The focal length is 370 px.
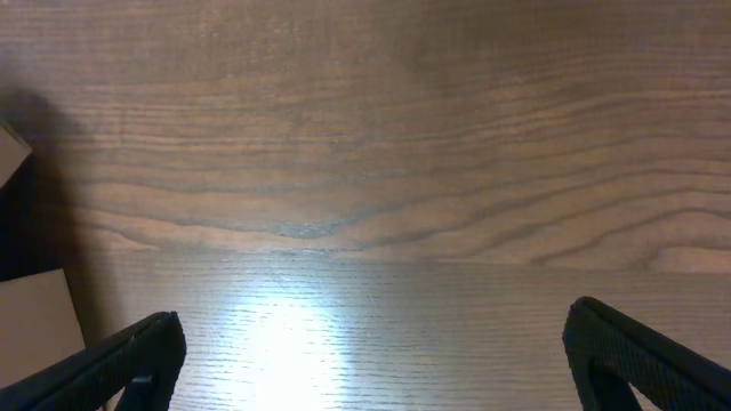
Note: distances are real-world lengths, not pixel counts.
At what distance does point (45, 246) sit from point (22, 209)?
3.5 centimetres

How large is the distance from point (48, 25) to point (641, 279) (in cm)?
47.9

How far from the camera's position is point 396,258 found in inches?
10.73

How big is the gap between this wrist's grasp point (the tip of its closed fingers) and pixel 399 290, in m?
0.18

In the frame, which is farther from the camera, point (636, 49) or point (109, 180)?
point (109, 180)

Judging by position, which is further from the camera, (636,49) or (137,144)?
(137,144)

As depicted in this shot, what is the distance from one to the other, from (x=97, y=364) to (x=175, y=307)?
256 mm

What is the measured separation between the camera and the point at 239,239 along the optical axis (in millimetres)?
284

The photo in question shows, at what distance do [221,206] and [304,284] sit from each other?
0.09 metres

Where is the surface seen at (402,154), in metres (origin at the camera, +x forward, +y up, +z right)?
(0.266, 0.035, 0.029)

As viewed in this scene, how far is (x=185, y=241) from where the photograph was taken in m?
0.29

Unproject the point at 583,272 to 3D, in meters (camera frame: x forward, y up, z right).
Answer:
(0.259, -0.048, 0.156)

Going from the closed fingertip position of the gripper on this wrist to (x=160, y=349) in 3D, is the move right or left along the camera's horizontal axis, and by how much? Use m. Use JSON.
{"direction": "left", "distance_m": 0.046}

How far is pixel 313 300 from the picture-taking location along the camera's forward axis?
0.28 metres

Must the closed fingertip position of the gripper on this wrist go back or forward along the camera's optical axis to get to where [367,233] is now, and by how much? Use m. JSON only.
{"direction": "forward", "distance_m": 0.179}

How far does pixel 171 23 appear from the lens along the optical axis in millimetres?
276

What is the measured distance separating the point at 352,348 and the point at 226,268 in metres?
0.12

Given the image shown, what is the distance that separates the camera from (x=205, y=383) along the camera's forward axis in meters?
0.30

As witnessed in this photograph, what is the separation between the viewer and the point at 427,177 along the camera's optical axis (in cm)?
26.6

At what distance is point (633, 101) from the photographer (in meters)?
0.25

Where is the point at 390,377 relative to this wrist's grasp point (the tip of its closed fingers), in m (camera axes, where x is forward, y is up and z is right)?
(0.185, -0.097, 0.021)

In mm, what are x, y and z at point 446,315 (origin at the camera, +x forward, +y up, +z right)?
(272, -82, 62)

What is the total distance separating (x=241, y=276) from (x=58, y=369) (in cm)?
22.9

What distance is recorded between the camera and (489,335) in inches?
10.62

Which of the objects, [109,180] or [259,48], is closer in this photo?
[259,48]
